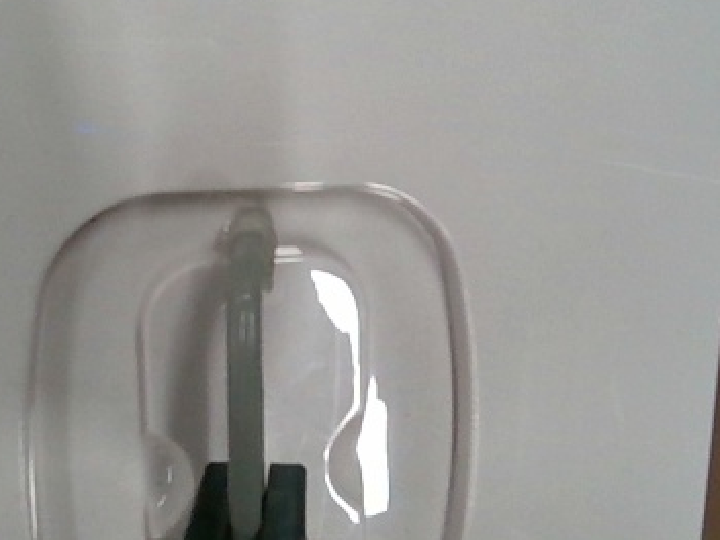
How much further from the camera does point <571, 334> appear to be than point <230, 48>? Use cm.
3.7

Guess how far point <444, 215> is from the lens. Use cm.
17.2

How far is point <406, 266> away from point <444, 215>? Use cm.
1.4

From the camera, how far is point <406, 266>? Use cm.
17.2

